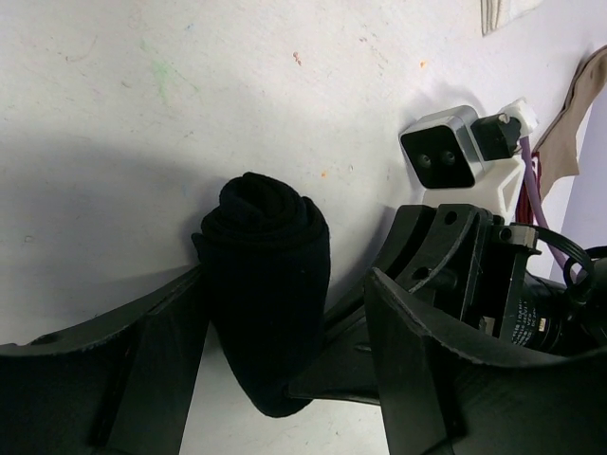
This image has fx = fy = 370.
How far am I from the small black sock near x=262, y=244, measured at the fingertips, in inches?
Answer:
Approximately 1.1 inches.
